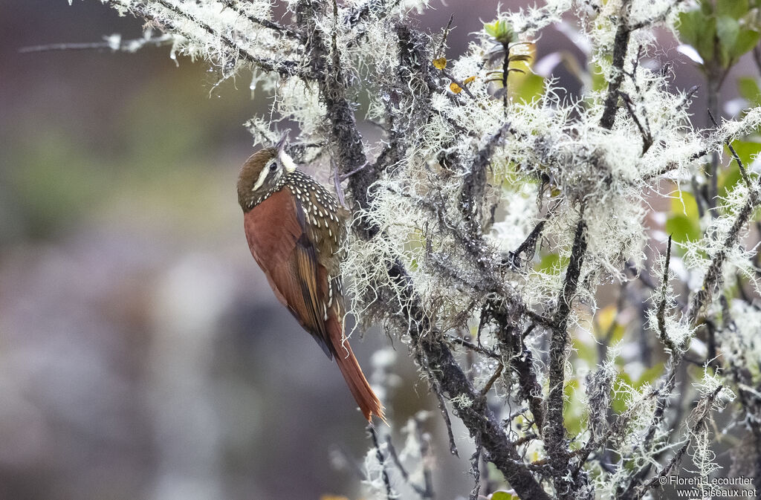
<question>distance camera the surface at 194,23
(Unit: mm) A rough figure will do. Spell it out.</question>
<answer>Three hundred ninety millimetres</answer>
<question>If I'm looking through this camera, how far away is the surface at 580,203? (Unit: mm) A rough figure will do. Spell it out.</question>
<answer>Three hundred fifty-five millimetres</answer>
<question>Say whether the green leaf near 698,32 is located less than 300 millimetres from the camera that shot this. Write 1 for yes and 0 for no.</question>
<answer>0</answer>
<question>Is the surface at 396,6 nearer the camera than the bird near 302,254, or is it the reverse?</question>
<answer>The surface at 396,6</answer>
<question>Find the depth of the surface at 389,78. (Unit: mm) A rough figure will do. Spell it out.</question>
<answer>Three hundred eighty-three millimetres</answer>
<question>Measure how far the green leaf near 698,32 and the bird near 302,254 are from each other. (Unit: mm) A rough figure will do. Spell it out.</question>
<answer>Two hundred nine millimetres</answer>
